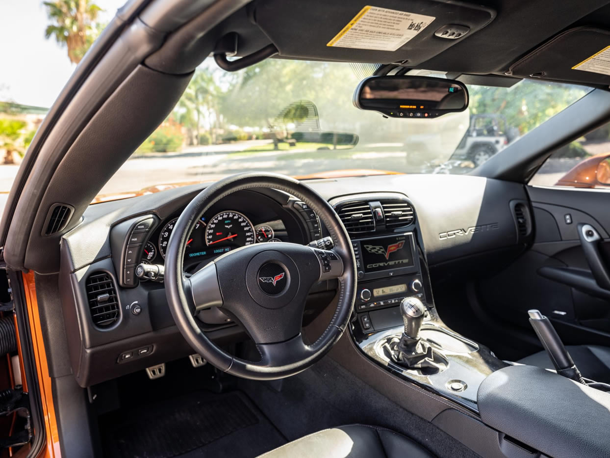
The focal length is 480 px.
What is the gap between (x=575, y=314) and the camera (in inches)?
116

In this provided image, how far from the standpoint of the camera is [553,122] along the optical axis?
2.82 meters

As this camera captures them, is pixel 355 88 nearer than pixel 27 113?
Yes

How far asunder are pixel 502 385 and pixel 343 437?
621 mm

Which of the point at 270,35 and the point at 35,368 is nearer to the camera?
the point at 270,35

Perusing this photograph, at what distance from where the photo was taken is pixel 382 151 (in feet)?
11.7

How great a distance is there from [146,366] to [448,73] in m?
1.73

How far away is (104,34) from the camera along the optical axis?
0.90 meters

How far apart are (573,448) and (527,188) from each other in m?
2.31

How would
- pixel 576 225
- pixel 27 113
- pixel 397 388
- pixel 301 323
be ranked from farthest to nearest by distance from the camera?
pixel 27 113 > pixel 576 225 > pixel 397 388 > pixel 301 323

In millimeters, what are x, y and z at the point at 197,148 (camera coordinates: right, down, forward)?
(-1117, -841, 4966)

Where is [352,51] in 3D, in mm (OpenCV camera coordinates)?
(135, -501, 1342)

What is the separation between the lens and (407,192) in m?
2.67

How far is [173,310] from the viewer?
1380 mm

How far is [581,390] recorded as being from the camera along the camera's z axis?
1.42 m

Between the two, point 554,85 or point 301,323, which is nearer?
point 301,323

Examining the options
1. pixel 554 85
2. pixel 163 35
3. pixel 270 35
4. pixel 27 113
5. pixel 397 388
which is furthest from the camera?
pixel 27 113

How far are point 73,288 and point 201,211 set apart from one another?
66 centimetres

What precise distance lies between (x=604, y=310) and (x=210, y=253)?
2.34 metres

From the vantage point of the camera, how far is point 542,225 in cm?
309

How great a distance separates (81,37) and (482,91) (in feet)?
49.0

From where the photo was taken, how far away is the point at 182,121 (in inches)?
168

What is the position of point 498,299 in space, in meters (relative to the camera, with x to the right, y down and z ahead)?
(1.36, 0.49, 3.31)
